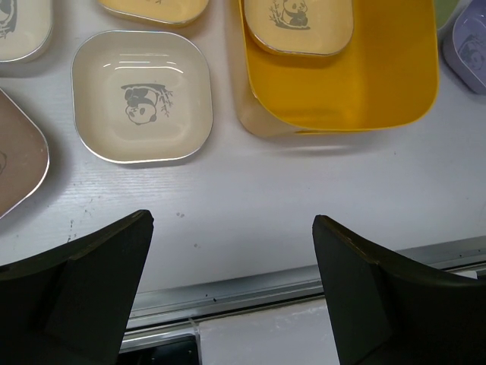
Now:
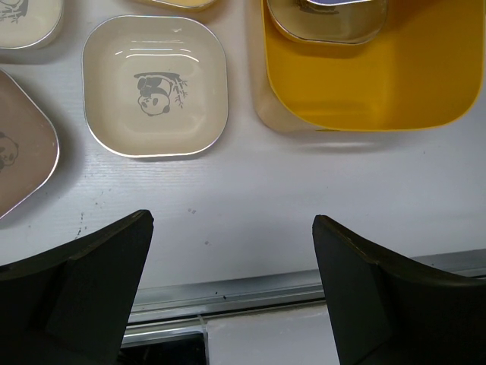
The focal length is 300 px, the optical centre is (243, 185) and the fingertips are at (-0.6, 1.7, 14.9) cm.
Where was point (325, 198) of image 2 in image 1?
[307, 199]
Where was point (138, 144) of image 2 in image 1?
[127, 151]
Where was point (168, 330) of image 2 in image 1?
[159, 334]
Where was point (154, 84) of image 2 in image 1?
[141, 95]
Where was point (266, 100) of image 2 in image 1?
[248, 107]
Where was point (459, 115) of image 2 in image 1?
[422, 113]
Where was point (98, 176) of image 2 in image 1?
[87, 183]
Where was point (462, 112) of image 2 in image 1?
[425, 110]
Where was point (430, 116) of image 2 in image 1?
[397, 116]
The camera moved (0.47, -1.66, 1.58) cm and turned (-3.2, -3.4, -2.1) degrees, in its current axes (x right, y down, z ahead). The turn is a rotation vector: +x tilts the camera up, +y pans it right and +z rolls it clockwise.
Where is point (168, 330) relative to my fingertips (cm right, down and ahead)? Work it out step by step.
In image 1: (159, 334)
Lens distortion: small
With the camera's turn undone = (159, 334) rotated by (3.2, 3.4, 2.1) degrees = (175, 309)
Shift in y = 309 - 330 = -21 px
Pixels from centre = 309 - 185 = 124 px
Depth = (focal length × move down - pixels from centre × move ahead) / shift = (300 × (-1.66) - 124 × 1.58) / (-21) = (-498 - 195.92) / (-21) = -693.92 / (-21) = 33.0 cm
Right of the camera ≈ -8.3 cm
Down from the camera ≈ 16.1 cm
Offset = (right, down, depth) - fingertips = (-8.3, 16.1, 33.0) - (-0.6, 1.7, 14.9) = (-7.7, 14.4, 18.1) cm
Would the fingertips close on that exact spot? no
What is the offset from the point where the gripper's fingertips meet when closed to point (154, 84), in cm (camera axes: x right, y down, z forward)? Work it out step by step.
In image 1: (141, 95)
Lens distortion: small
With the camera's turn undone = (141, 95) rotated by (3.2, 3.4, 2.1) degrees = (162, 75)
Shift in y = 75 - 84 = -9 px, too small to triangulate
Estimated depth ≈ 33.4 cm
Right of the camera = (x - centre x) × depth / focal length = (154 - 243) × 33.4 / 300 = -9.9 cm
Down from the camera = (y - centre y) × depth / focal length = (84 - 185) × 33.4 / 300 = -11.2 cm
Offset = (right, down, depth) - fingertips = (-9.9, -11.2, 33.4) - (-0.6, 1.7, 14.9) = (-9.3, -12.9, 18.5) cm
Would the fingertips close on that exact spot? no
